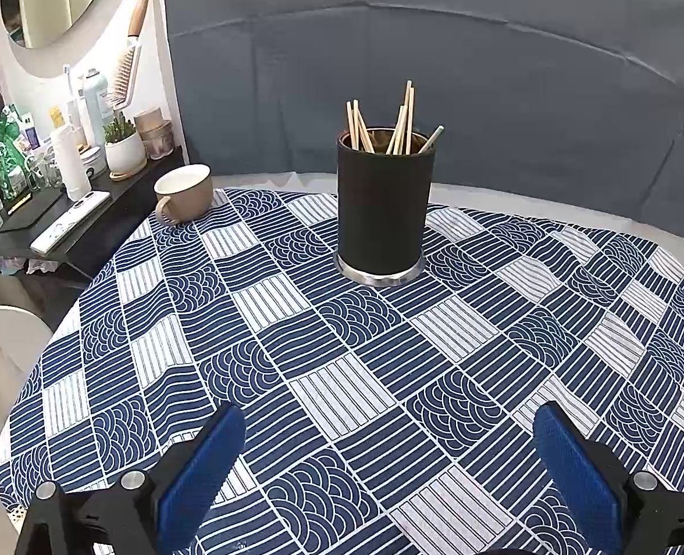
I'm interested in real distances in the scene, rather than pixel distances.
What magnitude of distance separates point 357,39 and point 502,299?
444 mm

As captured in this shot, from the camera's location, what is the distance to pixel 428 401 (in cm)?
30.9

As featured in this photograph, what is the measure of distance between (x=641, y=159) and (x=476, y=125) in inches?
12.94

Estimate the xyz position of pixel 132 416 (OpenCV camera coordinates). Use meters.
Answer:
(-0.218, 0.134, 0.299)

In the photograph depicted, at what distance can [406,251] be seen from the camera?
1.353ft

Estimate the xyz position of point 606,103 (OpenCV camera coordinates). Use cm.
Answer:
(42.4, -30.6, 42.3)

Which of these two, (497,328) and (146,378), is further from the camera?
(497,328)

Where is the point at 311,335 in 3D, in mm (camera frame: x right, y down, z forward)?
(-33, 61, 374)

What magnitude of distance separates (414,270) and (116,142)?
22.94 inches

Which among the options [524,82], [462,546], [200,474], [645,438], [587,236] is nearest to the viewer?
[200,474]

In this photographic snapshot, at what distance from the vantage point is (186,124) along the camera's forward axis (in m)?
0.627

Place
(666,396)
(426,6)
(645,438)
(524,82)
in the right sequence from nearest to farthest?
(645,438) → (666,396) → (426,6) → (524,82)

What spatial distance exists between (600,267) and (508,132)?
0.267 meters

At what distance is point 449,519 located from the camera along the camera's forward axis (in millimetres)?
224

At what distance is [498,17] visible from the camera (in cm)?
39.3

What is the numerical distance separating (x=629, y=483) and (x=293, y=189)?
27.08 inches

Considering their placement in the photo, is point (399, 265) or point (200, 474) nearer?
point (200, 474)

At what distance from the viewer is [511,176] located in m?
0.569

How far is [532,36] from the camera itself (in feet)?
1.302

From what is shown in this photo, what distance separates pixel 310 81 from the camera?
1.752ft

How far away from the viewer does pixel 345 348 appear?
14.19 inches

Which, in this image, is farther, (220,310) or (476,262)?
(476,262)
